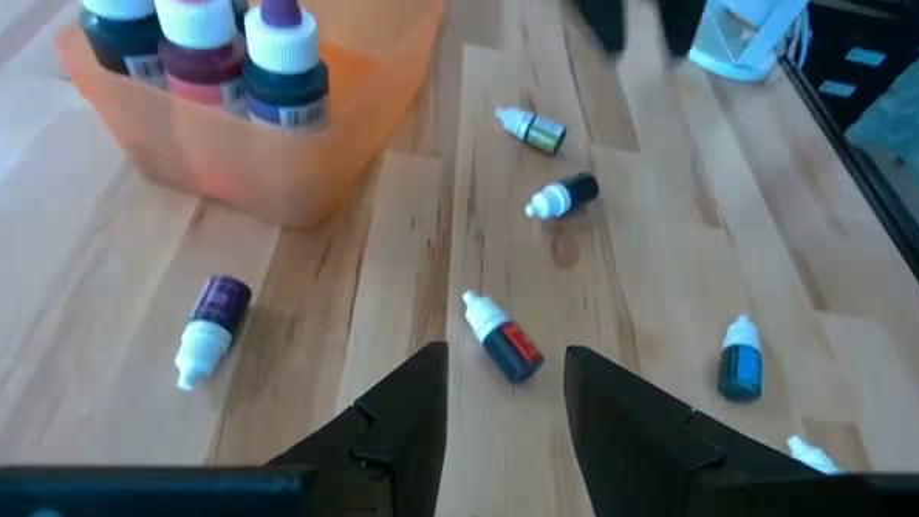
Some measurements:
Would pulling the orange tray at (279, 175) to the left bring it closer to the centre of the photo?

no

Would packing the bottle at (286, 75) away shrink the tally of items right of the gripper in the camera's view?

no

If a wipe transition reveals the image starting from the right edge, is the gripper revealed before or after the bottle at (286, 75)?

before

